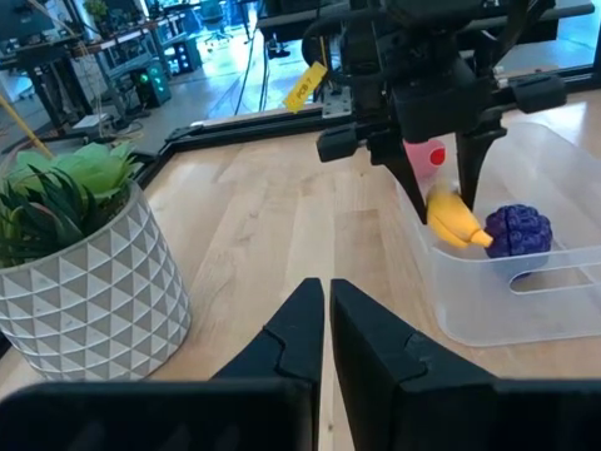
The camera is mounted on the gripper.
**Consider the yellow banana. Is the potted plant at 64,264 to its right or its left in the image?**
Left.

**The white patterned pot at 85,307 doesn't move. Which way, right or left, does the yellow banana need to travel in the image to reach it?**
Left.

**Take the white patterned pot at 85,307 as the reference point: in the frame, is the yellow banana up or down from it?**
Up.

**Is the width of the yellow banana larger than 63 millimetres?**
No.

